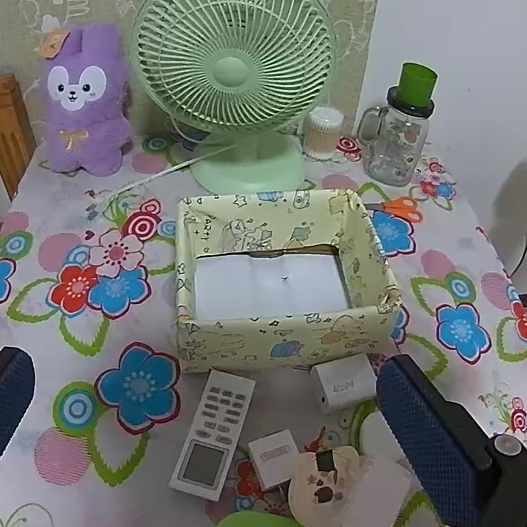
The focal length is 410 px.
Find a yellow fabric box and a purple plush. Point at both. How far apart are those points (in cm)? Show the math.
Yellow fabric box: pixel (319, 217), depth ~ 44.3 cm
Purple plush: pixel (84, 80), depth ~ 52.7 cm
Offset in the image plane ~ 35.0 cm
Depth offset = 52.7 - 44.3 = 8.4 cm
Total distance = sqrt(offset in the image plane**2 + depth offset**2) = sqrt(35.0**2 + 8.4**2) = 36.0 cm
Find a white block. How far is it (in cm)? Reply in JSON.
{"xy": [346, 380], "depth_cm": 35.3}
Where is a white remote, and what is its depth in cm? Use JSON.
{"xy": [200, 471], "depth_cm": 30.7}
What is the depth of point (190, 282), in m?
0.368
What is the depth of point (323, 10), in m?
0.345
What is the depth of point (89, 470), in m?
0.319
